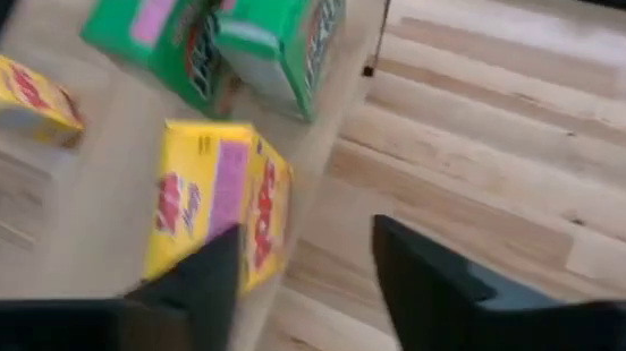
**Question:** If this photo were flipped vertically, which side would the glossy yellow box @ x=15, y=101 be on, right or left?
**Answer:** Left

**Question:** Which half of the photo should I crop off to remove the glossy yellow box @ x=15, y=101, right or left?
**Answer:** Left

